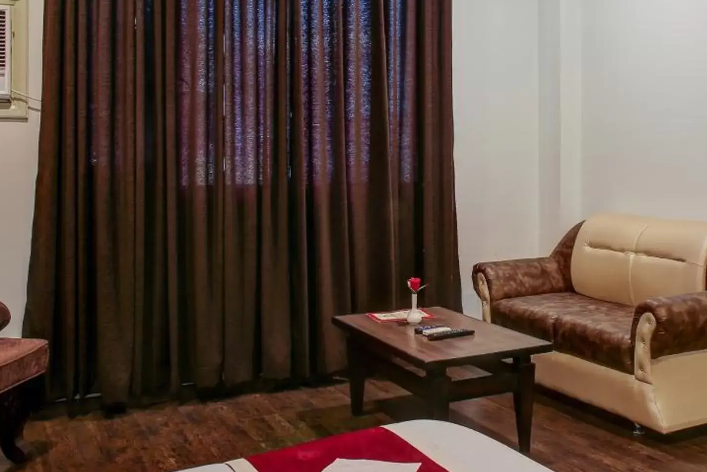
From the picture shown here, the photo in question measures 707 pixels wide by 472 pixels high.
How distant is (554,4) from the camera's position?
5.09 m

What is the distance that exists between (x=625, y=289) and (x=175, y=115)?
2498 mm

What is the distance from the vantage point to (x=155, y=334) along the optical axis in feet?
14.5

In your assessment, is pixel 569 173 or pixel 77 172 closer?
pixel 77 172

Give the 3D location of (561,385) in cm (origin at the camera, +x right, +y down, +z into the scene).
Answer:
(102, 72, 402)

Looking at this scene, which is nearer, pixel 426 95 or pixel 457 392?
pixel 457 392

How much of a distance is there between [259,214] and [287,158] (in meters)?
0.34

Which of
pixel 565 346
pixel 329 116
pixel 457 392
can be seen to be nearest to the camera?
pixel 457 392

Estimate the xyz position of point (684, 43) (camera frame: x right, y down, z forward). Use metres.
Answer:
(1.80, -1.05, 4.27)

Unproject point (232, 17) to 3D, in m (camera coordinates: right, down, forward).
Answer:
(-0.63, -1.15, 4.40)

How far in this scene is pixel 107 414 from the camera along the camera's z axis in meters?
4.27

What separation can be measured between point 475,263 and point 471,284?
0.14m

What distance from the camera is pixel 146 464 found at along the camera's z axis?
11.8 ft

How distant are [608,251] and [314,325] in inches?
65.8

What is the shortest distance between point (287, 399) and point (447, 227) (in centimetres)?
136

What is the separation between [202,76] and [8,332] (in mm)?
1537

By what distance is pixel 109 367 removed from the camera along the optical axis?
14.0ft

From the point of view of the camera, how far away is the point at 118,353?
4.27m

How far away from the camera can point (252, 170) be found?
4.50 meters

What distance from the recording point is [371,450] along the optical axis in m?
2.04

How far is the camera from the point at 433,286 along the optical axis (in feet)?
16.4

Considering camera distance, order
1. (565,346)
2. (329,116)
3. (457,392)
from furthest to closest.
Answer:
1. (329,116)
2. (565,346)
3. (457,392)
